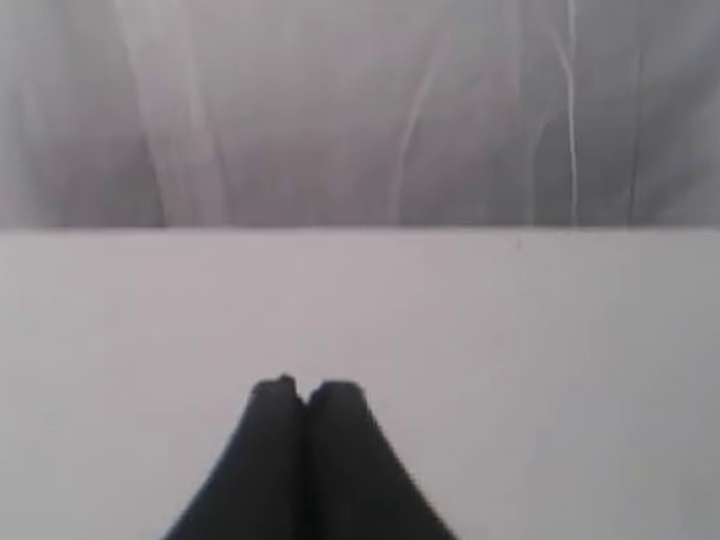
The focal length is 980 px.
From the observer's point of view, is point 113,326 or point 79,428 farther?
point 113,326

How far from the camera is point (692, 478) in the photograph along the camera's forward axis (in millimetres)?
541

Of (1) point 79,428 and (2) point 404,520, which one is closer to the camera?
(2) point 404,520

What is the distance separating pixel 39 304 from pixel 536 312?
37.1 cm

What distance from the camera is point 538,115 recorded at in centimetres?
83.3

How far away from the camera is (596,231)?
80.0 centimetres

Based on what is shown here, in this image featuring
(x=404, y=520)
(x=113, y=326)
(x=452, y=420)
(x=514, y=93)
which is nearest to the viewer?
(x=404, y=520)

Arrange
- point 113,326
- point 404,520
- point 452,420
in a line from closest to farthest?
1. point 404,520
2. point 452,420
3. point 113,326

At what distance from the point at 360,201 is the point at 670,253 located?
268 millimetres

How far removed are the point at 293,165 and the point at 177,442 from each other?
352mm

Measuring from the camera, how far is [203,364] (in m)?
0.660

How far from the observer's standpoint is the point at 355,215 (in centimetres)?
89.6

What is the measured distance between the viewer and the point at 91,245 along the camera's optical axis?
83.2cm

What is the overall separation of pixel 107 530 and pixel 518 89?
0.490m

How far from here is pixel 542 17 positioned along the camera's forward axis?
789mm

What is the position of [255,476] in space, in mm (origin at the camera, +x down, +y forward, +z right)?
(19, 92, -10)

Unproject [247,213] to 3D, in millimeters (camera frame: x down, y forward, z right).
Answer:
(-52, 905, -104)

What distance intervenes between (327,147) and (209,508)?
78.8cm

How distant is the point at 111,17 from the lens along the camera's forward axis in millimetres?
821

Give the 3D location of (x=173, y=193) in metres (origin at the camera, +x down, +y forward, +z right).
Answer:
(-0.070, 0.902, -0.173)

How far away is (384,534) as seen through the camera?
8.4 cm

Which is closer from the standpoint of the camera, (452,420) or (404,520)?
(404,520)

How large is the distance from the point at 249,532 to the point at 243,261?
0.711 m
